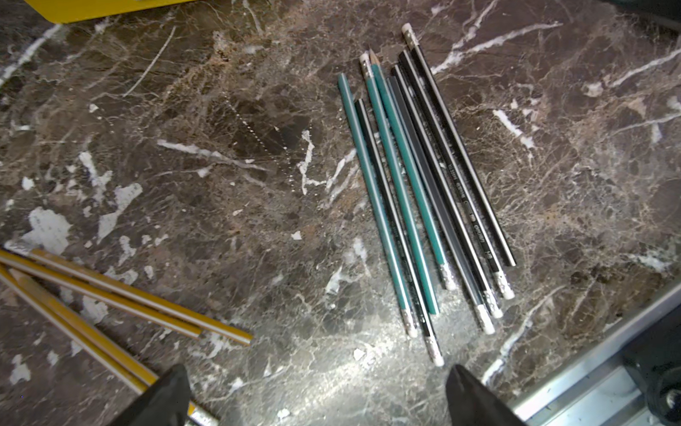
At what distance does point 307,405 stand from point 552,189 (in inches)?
9.20

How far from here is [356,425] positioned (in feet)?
0.643

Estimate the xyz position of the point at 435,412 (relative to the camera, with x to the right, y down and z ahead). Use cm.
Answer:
(6.6, 13.1, 20.2)

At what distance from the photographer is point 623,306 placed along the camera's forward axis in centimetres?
22.4

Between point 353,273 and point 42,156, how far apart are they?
9.78 inches

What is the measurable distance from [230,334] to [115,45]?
22.8cm

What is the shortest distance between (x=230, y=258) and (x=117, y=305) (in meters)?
0.082

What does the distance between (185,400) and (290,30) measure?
0.238 meters

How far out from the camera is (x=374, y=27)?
23.3 cm

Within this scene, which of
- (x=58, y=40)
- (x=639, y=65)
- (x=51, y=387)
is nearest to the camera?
(x=51, y=387)

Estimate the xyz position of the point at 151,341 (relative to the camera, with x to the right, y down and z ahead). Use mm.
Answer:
(-134, 86, 189)

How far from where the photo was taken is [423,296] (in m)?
0.206

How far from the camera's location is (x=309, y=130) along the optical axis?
218 millimetres

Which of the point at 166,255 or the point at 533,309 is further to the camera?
the point at 533,309

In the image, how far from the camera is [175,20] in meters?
0.219

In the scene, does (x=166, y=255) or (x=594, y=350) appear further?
(x=594, y=350)

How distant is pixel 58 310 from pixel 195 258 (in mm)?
97

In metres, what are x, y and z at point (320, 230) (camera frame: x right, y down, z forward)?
(-0.016, 0.012, 0.210)

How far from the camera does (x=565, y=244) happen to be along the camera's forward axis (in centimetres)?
22.6

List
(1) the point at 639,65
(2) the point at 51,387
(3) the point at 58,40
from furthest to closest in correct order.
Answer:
(1) the point at 639,65
(3) the point at 58,40
(2) the point at 51,387

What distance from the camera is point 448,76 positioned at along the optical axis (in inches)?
9.21

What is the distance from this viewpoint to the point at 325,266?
0.679 ft

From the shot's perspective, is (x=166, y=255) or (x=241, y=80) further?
(x=241, y=80)
